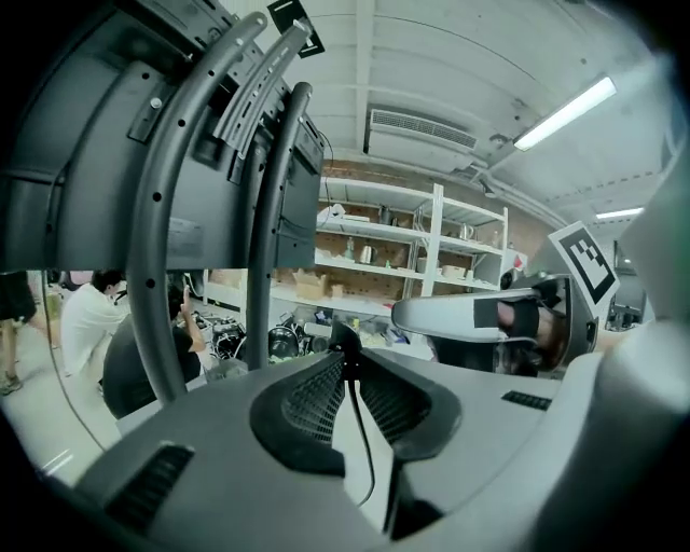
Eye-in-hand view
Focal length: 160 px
Which has more distance from the camera: pixel column 260, row 188 or pixel column 215, row 183?
(1) pixel column 215, row 183
(2) pixel column 260, row 188
(2)
How far does pixel column 307, row 252 lie from the point of view of this shot?
(1) 128.9 centimetres
(2) 63.6 centimetres
(3) 90.5 centimetres
(4) 44.7 centimetres
(2)
Determine whether pixel column 236, row 151 or pixel column 299, row 191 is closer to the camera.
(1) pixel column 299, row 191
(2) pixel column 236, row 151
(2)
What depth would a depth sensor at the camera report for pixel column 382, row 181?
(1) 146.7 centimetres
(2) 218.2 centimetres
(3) 324.5 centimetres
(4) 482.5 centimetres
(2)
Next, the distance between pixel column 299, row 191 and pixel column 382, row 181.
(1) 200.6 centimetres
(2) 311.0 centimetres
(3) 129.4 centimetres
(4) 482.2 centimetres
(1)
More than 510 centimetres between the camera and pixel column 369, row 167?
(1) No
(2) Yes
(1)
Please compute the straight-line distance between pixel column 236, row 151 and pixel column 369, row 167.
(1) 130.3 centimetres
(2) 235.4 centimetres
(3) 425.3 centimetres
(4) 768.3 centimetres
(2)
Give the 3D distance separating pixel column 215, row 183 and pixel column 260, row 188.
(1) 9.1 centimetres
(2) 5.3 centimetres
(1)
